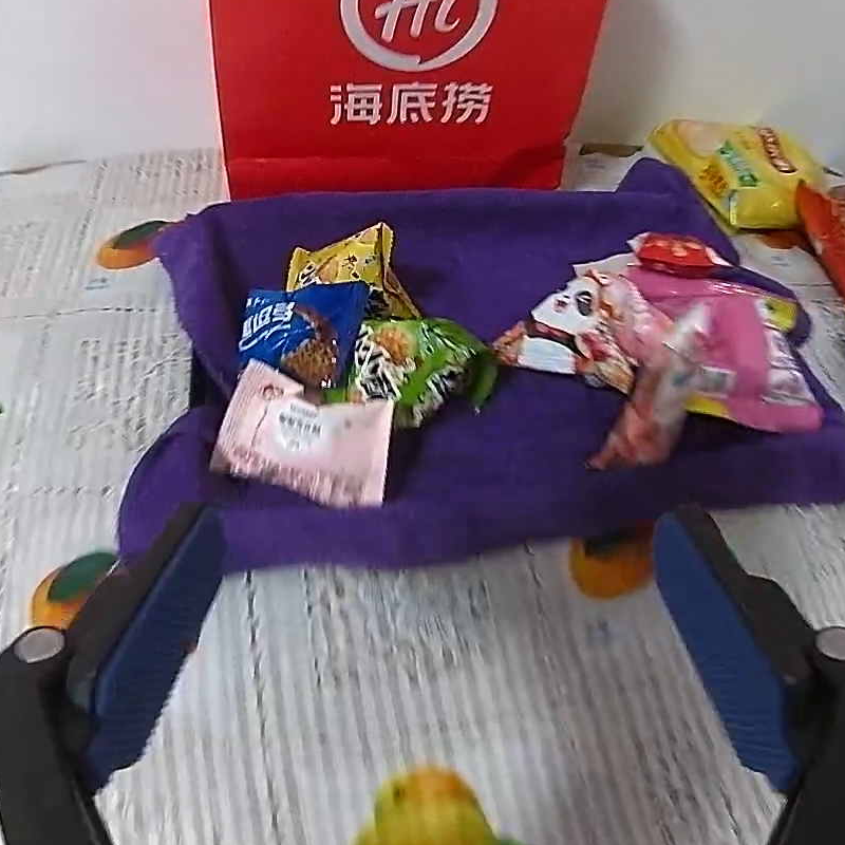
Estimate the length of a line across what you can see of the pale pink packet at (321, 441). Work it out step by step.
Physical span ≈ 7.4 cm
Endpoints: (225, 413), (386, 461)
Span in pixels = √((386 - 225)² + (461 - 413)²) = 168 px
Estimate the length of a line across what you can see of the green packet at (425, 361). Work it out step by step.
Physical span ≈ 5.2 cm
Endpoints: (402, 427), (441, 318)
Span in pixels = √((441 - 402)² + (427 - 318)²) = 116 px
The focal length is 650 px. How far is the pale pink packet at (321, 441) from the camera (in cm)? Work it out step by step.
Distance = focal length · physical span / span in pixels = 650 · 7.4 / 168 = 28.6 cm
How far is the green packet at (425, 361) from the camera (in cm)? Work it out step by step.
Distance = focal length · physical span / span in pixels = 650 · 5.2 / 116 = 29.1 cm
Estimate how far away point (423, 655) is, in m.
0.245
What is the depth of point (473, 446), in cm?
31.4
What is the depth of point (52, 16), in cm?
36.3
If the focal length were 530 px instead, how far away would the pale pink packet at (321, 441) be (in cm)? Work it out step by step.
Distance = focal length · physical span / span in pixels = 530 · 7.4 / 168 = 23.3 cm
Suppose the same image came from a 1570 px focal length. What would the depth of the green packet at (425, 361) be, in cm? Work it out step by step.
Distance = focal length · physical span / span in pixels = 1570 · 5.2 / 116 = 70.4 cm
